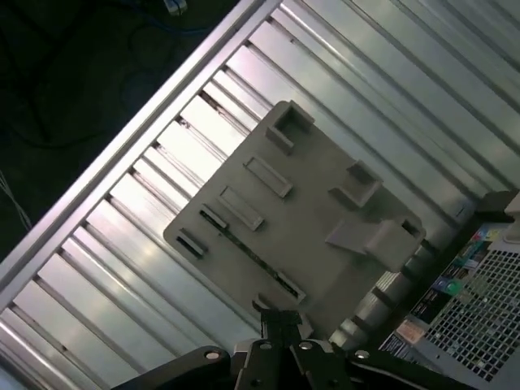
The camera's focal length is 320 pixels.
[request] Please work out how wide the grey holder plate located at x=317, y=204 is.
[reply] ~21.7 centimeters.
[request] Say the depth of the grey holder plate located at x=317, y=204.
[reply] ~35.9 centimeters.
